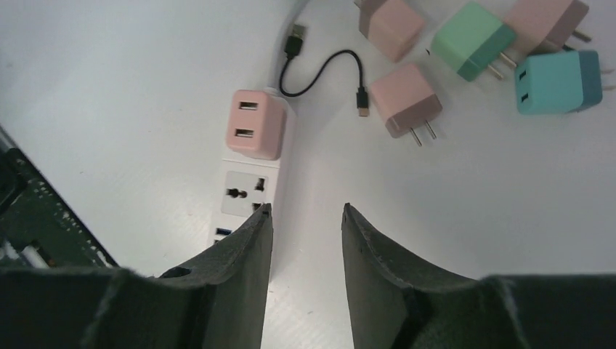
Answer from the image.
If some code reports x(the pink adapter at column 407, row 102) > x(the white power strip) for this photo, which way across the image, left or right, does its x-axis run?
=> right
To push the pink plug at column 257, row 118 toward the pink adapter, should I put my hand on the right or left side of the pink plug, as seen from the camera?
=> left
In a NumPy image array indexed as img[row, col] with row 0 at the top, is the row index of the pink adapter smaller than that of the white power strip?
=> yes
